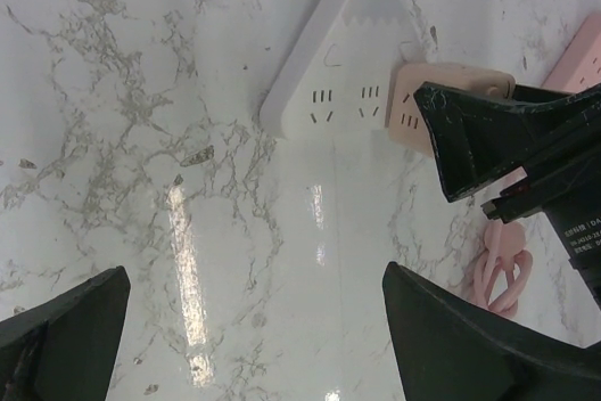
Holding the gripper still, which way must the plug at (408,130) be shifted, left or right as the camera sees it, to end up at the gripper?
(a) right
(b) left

b

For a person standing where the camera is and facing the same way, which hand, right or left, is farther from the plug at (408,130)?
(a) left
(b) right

a

